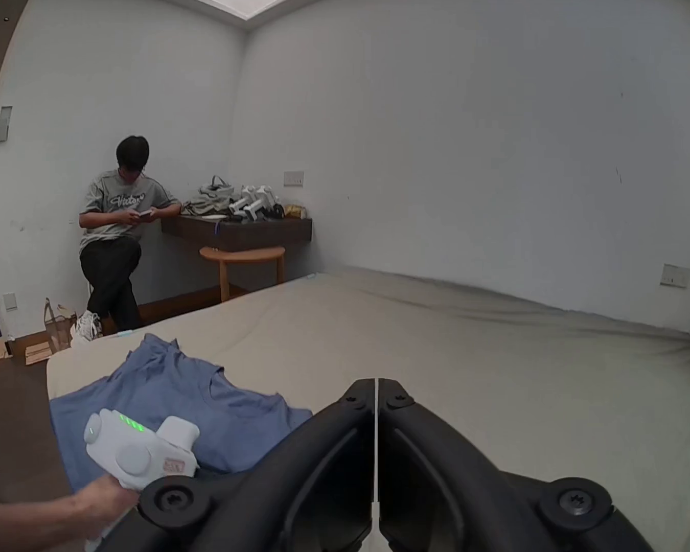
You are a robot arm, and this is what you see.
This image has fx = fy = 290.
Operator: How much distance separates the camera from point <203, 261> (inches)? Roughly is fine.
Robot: 86
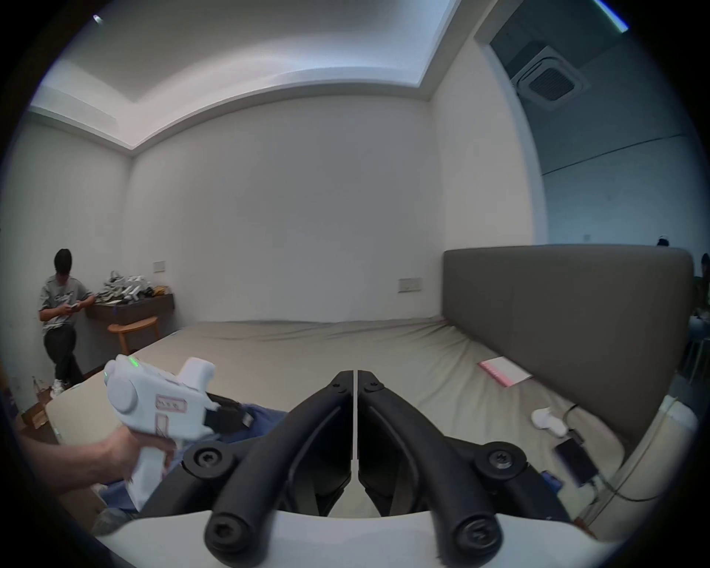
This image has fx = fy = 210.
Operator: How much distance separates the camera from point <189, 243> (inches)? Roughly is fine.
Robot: 54
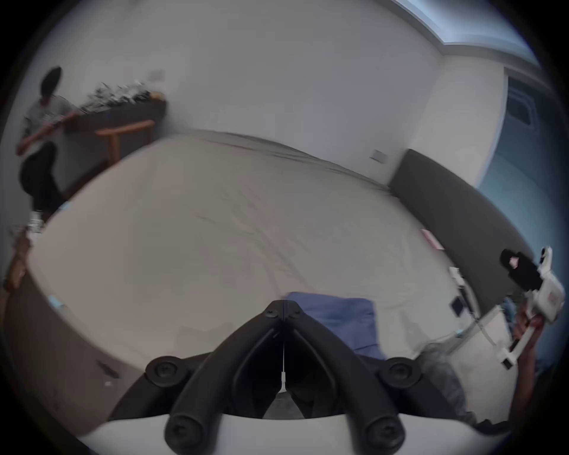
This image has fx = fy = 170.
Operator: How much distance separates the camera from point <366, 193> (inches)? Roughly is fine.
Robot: 45
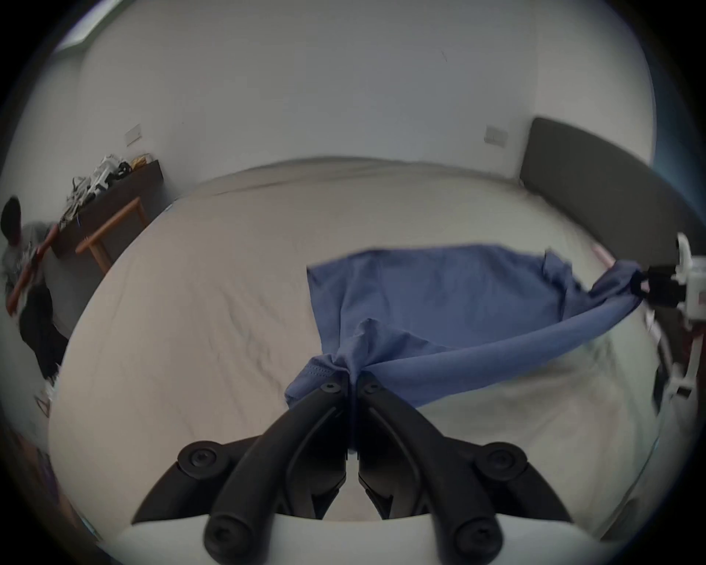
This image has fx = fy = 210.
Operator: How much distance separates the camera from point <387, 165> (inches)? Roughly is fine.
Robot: 32
